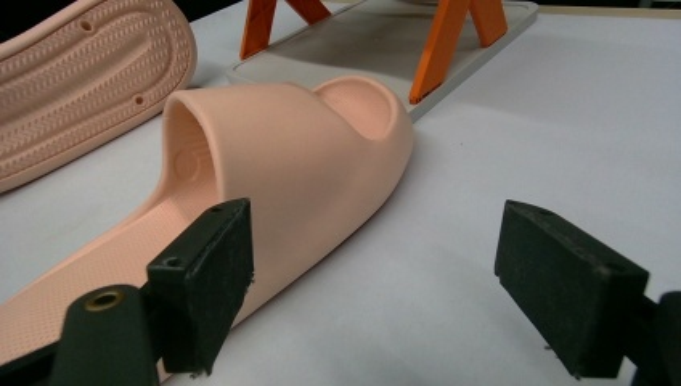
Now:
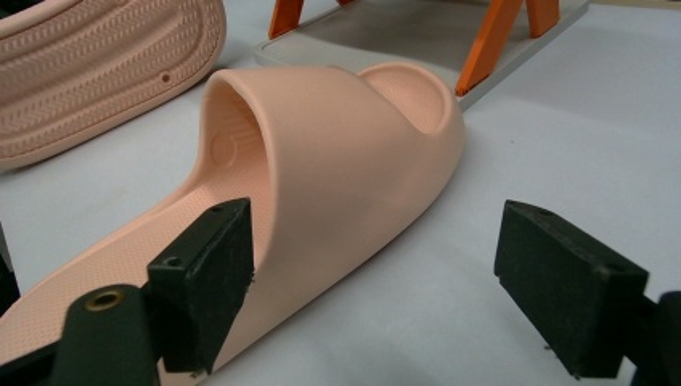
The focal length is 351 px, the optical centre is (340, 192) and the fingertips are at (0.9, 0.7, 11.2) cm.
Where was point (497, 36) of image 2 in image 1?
[444, 46]
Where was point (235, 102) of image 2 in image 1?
[193, 119]
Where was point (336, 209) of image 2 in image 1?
[285, 213]
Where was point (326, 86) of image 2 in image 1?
[275, 101]
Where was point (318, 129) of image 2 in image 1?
[265, 141]
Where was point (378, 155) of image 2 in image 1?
[323, 161]
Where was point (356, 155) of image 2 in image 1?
[302, 163]
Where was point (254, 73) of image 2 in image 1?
[206, 92]
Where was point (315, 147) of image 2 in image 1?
[261, 157]
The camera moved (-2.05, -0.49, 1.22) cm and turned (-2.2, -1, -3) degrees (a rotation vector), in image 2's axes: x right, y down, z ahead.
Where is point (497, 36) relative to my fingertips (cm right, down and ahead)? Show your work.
Same point in image 1: (444, 46)
Lens distortion: small
Without the rotation = (444, 46) rotated by (2.2, 1, 3) degrees = (461, 35)
Parallax in x = 461 − 497 = -36 px
Pixels from centre = 461 − 340 = 121 px
Depth = (focal length × move right − pixels from centre × move ahead) / parallax = (351 × (-2.05) − 121 × 1.22) / (-36) = (-719.55 − 147.62) / (-36) = -867.17 / (-36) = 24.1 cm
Right of the camera ≈ 10.9 cm
Down from the camera ≈ -10.9 cm
Offset = (right, down, depth) − fingertips = (10.9, -10.9, 24.1) − (0.9, 0.7, 11.2) = (10.0, -11.6, 12.9) cm
If I closed now, would that point be between the fingertips? no
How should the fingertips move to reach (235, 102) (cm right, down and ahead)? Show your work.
Same point in image 1: (193, 119)
Lens distortion: small
Without the rotation = (193, 119) rotated by (2.2, 1, 3) degrees = (203, 98)
Parallax in x = 203 − 235 = -32 px
Pixels from centre = 203 − 340 = -137 px
Depth = (focal length × move right − pixels from centre × move ahead) / parallax = (351 × (-2.05) − (-137) × 1.22) / (-32) = (-719.55 − (-167.14)) / (-32) = -552.41 / (-32) = 17.3 cm
Right of the camera = (x − centre x) × depth / focal length = (235 − 340) × 17.3 / 351 = -5.2 cm
Down from the camera = (y − centre y) × depth / focal length = (102 − 192) × 17.3 / 351 = -4.4 cm
Offset = (right, down, depth) − fingertips = (-5.2, -4.4, 17.3) − (0.9, 0.7, 11.2) = (-6.1, -5.1, 6.1) cm
If I closed now, would that point be between the fingertips? no
